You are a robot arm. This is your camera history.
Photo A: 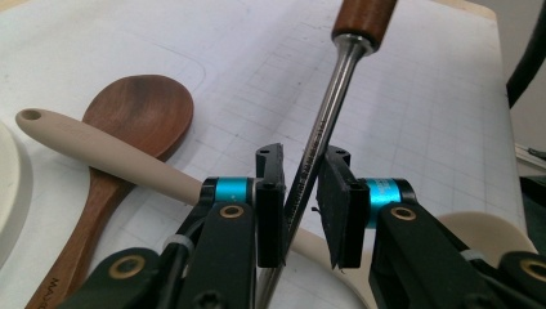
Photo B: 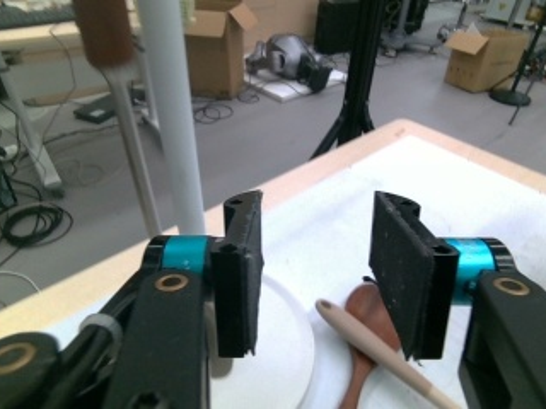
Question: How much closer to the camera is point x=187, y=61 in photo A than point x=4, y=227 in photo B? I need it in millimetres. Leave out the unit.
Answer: 1117

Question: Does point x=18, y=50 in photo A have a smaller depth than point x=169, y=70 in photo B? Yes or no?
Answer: No.

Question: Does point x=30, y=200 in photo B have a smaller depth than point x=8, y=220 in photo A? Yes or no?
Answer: No.

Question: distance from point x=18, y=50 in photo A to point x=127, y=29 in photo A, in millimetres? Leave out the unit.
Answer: 94

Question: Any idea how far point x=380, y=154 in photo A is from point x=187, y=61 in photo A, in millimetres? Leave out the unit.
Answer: 197

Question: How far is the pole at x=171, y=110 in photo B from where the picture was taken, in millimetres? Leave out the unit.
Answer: 195

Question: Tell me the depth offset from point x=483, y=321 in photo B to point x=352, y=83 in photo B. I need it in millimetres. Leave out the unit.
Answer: 1465

